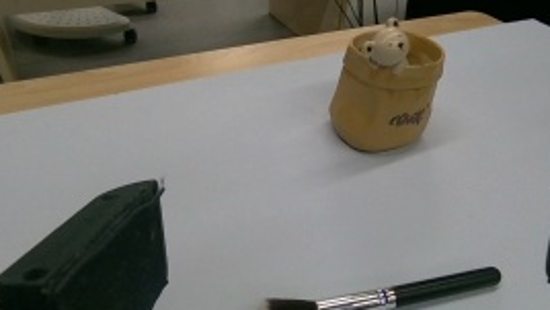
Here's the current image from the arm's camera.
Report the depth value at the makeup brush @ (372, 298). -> 24.0 cm
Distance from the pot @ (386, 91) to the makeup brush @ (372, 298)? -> 15.8 cm
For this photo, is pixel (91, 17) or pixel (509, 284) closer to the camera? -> pixel (509, 284)
